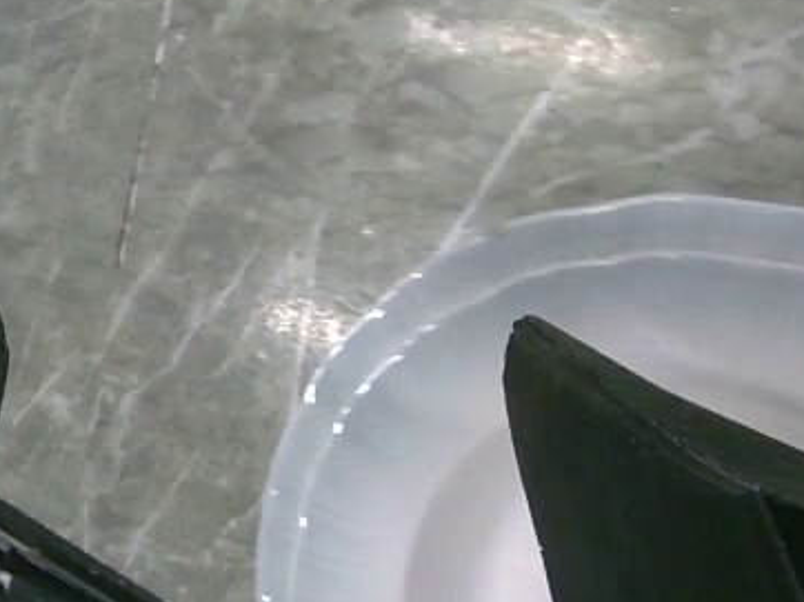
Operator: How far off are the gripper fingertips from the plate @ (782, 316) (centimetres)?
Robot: 10.4
